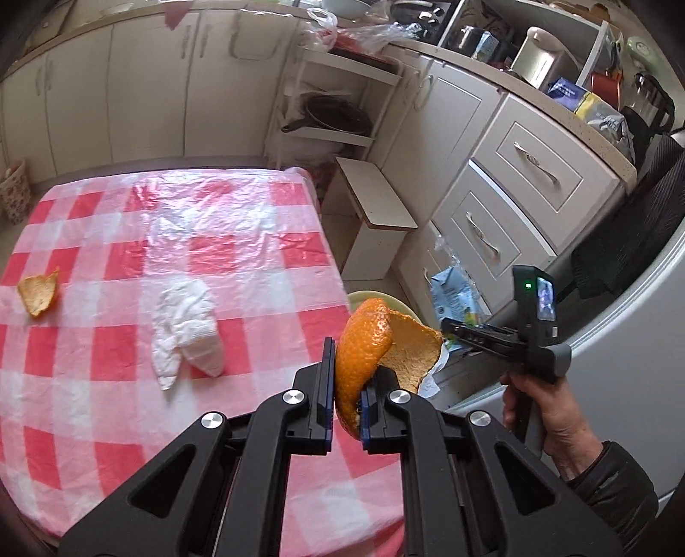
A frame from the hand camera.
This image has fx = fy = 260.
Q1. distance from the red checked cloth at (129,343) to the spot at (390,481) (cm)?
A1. 26.4 cm

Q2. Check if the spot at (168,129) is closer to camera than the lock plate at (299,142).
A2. not in frame

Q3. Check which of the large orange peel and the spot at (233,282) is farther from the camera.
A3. the spot at (233,282)

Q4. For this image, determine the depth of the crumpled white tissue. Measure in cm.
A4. 18.8 cm

